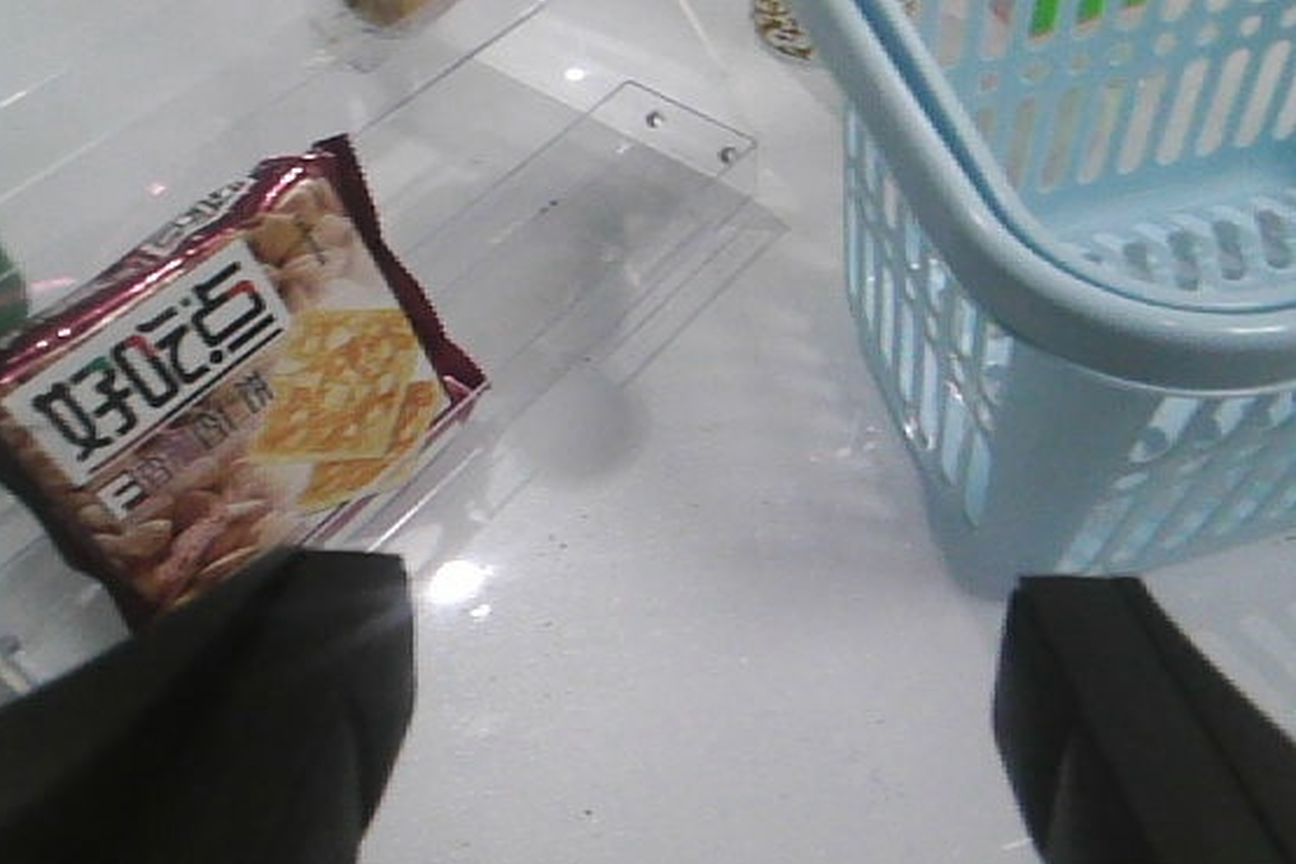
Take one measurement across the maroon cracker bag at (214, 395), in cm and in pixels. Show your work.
Real size ≈ 13.8 cm
Edge pixels: (35, 510), (407, 273)
Apparent size = √((407 - 35)² + (510 - 273)²) = 441 px
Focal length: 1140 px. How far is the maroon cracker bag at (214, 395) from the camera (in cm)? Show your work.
Depth = focal length × real size / apparent size = 1140 × 13.8 / 441 = 35.7 cm
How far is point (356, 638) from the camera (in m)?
0.10
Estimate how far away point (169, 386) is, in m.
0.35
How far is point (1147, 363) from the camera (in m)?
0.25
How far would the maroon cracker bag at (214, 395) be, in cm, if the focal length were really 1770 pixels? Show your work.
Depth = focal length × real size / apparent size = 1770 × 13.8 / 441 = 55.4 cm
